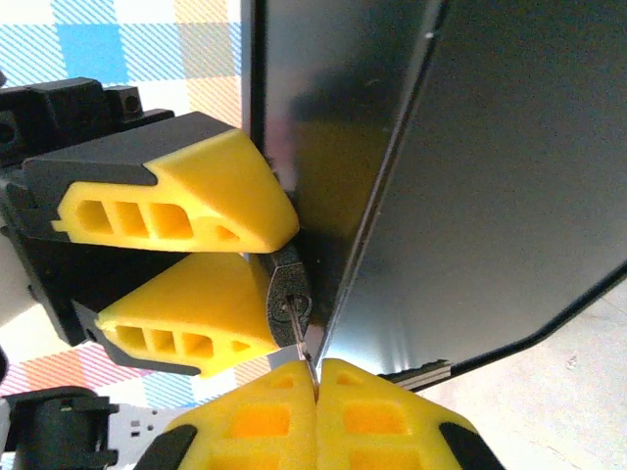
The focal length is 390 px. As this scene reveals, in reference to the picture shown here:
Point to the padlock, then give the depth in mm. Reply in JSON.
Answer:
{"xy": [285, 299], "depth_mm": 107}

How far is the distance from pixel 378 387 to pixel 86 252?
0.115 metres

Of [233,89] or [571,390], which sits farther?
[233,89]

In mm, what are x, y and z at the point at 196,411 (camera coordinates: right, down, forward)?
(-20, 31, 68)

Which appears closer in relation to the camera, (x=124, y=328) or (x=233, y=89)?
(x=124, y=328)

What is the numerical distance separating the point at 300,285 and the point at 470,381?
0.940ft

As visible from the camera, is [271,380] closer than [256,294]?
Yes

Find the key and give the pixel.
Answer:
(302, 338)

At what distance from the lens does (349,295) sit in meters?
0.108

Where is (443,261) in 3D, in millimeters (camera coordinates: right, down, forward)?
(39, 7, 111)

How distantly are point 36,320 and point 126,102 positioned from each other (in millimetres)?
642

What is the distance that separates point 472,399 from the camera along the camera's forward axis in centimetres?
33.1

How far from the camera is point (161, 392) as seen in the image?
2.412 feet

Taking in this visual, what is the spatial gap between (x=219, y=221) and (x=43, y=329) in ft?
2.301

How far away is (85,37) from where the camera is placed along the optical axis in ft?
1.940

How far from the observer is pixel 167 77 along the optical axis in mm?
641

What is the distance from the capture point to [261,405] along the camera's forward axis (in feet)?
0.232

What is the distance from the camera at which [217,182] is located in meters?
0.100

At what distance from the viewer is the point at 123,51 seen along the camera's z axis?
61.3 centimetres
